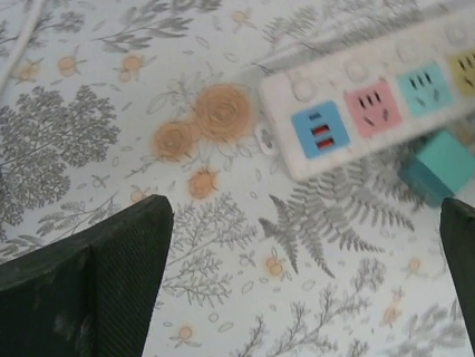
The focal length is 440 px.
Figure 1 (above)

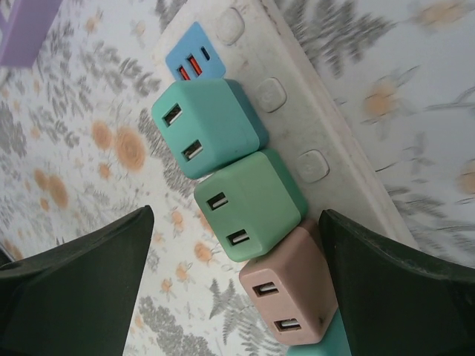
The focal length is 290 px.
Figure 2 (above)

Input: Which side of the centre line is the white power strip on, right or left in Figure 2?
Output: right
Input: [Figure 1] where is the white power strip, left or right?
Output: right
